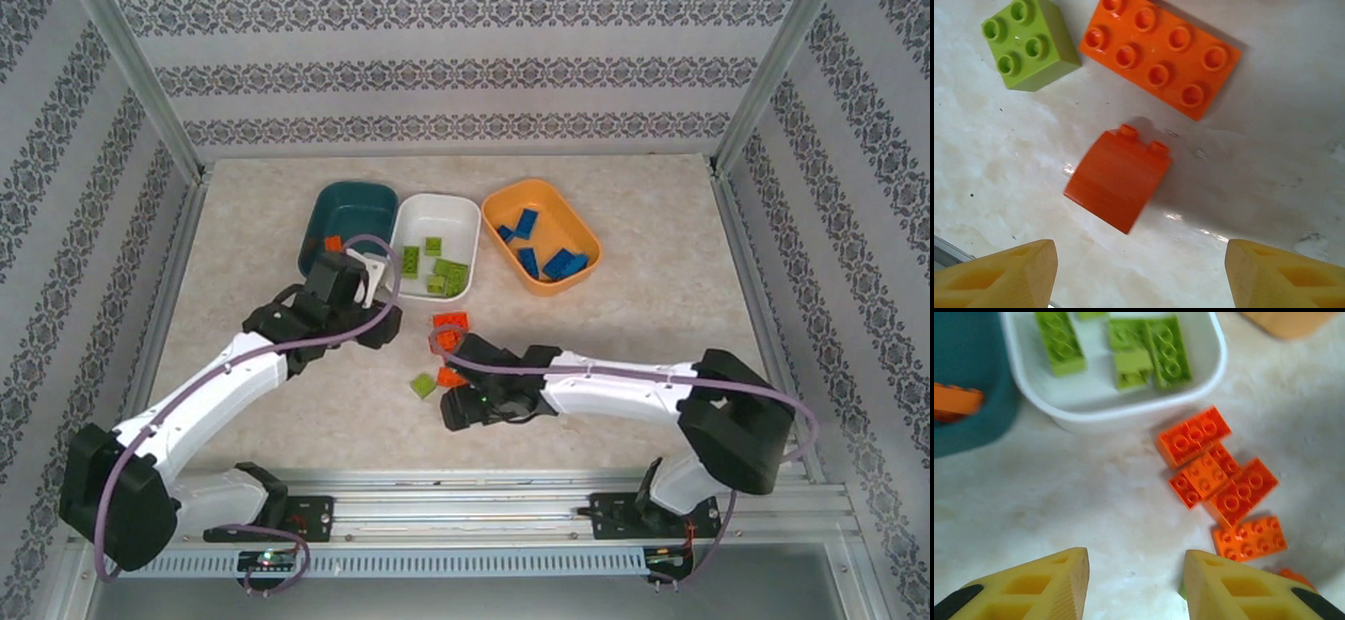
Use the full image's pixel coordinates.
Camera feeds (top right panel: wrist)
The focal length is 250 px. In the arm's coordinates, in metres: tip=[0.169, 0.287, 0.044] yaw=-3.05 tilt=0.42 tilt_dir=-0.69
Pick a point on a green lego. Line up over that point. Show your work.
Green lego: at (1029, 42)
Going straight down, the gripper lands at: (1161, 216)
Offset right in the image ≈ -0.052 m
Offset up in the image ≈ 0.081 m
Image right, in the arm's axes = (cos(yaw), sin(yaw)) = (cos(-3.05), sin(-3.05)) = (-0.996, -0.091)
Image up, in the arm's axes = (-sin(yaw), cos(yaw)) = (0.091, -0.996)
Move = offset right × image right + offset up × image up = -0.052 × (-0.996, -0.091) + 0.081 × (0.091, -0.996) = (0.059, -0.076) m
Target = tip + move = (0.169, 0.287) + (0.059, -0.076) = (0.228, 0.211) m
Length of the move = √(0.059² + (-0.076)²) = 0.096 m
Lined up before the move (within 0.02 m)? 0.096 ≥ 0.02, so no
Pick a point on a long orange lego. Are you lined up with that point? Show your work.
Long orange lego: at (1160, 54)
Going straight down, the gripper lands at: (1161, 216)
Offset right in the image ≈ 0.001 m
Offset up in the image ≈ 0.074 m
Image right, in the arm's axes = (cos(yaw), sin(yaw)) = (cos(-3.05), sin(-3.05)) = (-0.996, -0.091)
Image up, in the arm's axes = (-sin(yaw), cos(yaw)) = (0.091, -0.996)
Move = offset right × image right + offset up × image up = 0.001 × (-0.996, -0.091) + 0.074 × (0.091, -0.996) = (0.006, -0.074) m
Target = tip + move = (0.169, 0.287) + (0.006, -0.074) = (0.175, 0.213) m
Length of the move = √(0.006² + (-0.074)²) = 0.074 m
Lined up (within 0.02 m)? 0.074 ≥ 0.02, so no
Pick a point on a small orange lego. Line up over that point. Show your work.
Small orange lego: at (1118, 180)
Going straight down, the gripper lands at: (1161, 216)
Offset right in the image ≈ -0.012 m
Offset up in the image ≈ 0.024 m
Image right, in the arm's axes = (cos(yaw), sin(yaw)) = (cos(-3.05), sin(-3.05)) = (-0.996, -0.091)
Image up, in the arm's axes = (-sin(yaw), cos(yaw)) = (0.091, -0.996)
Move = offset right × image right + offset up × image up = -0.012 × (-0.996, -0.091) + 0.024 × (0.091, -0.996) = (0.014, -0.023) m
Target = tip + move = (0.169, 0.287) + (0.014, -0.023) = (0.183, 0.264) m
Length of the move = √(0.014² + (-0.023)²) = 0.027 m
Lined up before the move (within 0.02 m)? 0.027 ≥ 0.02, so no
